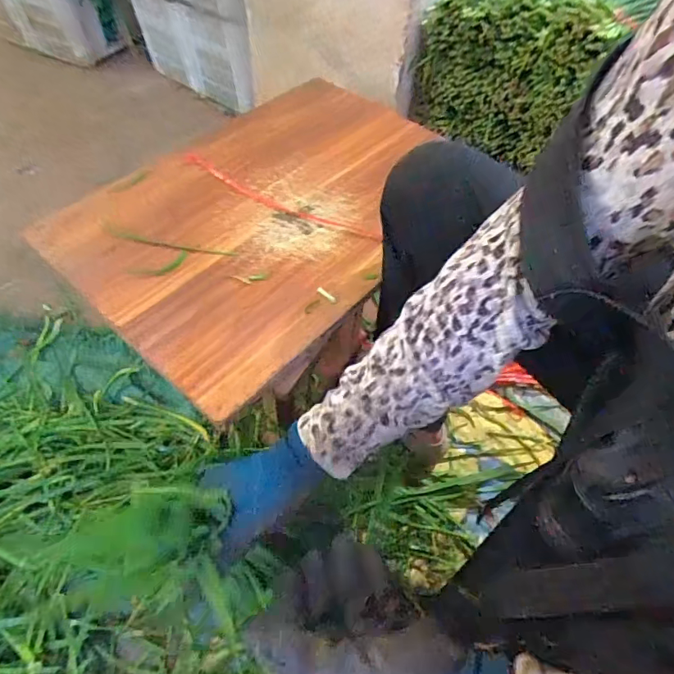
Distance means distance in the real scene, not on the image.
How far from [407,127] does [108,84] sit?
98.3 centimetres

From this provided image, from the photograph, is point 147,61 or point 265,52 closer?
point 265,52

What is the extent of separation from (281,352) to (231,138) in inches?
14.56

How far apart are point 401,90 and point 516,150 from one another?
23.2cm

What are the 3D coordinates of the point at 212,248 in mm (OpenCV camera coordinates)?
(-152, -109, 569)

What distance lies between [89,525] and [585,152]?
0.670 metres

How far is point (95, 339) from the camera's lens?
779 millimetres

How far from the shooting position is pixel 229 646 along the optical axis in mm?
546

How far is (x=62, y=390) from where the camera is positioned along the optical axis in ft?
2.432

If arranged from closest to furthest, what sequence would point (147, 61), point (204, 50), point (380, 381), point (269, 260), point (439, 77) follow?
point (380, 381) → point (269, 260) → point (439, 77) → point (204, 50) → point (147, 61)

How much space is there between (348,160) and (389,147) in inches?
2.64

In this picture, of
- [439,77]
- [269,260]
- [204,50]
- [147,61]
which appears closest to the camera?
[269,260]

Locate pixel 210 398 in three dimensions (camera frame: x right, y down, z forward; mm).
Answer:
(-124, 60, 456)

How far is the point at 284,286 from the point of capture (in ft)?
1.779

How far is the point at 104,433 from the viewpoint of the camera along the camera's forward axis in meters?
0.688

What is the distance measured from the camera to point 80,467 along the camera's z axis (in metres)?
0.645

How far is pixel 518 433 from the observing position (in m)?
0.746

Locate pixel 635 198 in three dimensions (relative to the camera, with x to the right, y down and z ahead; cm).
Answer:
(14.3, -6.7, 22.4)

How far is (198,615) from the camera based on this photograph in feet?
1.902

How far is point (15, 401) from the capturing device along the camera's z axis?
73.5cm

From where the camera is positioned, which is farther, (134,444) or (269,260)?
(134,444)

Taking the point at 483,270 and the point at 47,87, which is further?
the point at 47,87

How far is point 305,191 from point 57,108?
1053 mm
